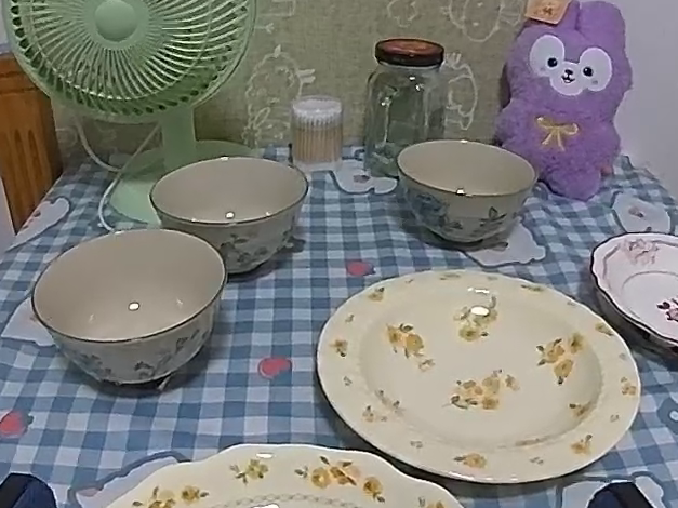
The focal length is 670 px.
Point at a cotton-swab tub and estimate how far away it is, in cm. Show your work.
Pixel: (318, 130)
Edges: (316, 96), (316, 170)
Apparent span = 170 - 96 = 74 px
Physical span ≈ 8.0 cm
Depth = focal length * physical span / apparent span = 670 * 8.0 / 74 = 72.4 cm
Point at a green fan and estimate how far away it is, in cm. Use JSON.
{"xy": [131, 25], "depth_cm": 47.3}
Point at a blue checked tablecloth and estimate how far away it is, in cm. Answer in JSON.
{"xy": [269, 338], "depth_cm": 47.7}
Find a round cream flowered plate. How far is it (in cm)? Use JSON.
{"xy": [477, 373], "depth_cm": 43.6}
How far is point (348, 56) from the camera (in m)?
0.717
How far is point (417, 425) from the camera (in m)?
0.382
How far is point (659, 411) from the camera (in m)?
0.405
